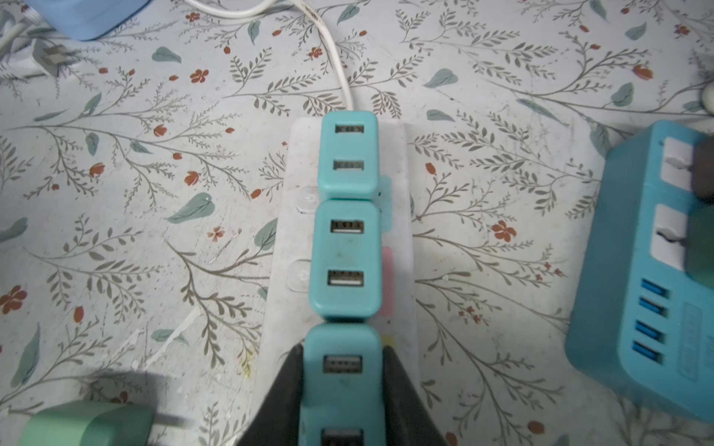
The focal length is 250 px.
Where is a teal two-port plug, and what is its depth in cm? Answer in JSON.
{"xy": [343, 401], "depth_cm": 7.5}
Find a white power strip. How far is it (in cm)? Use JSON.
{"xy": [291, 316], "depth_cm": 12.7}
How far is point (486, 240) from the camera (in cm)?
16.9
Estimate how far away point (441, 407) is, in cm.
13.7
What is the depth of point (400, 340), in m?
0.122
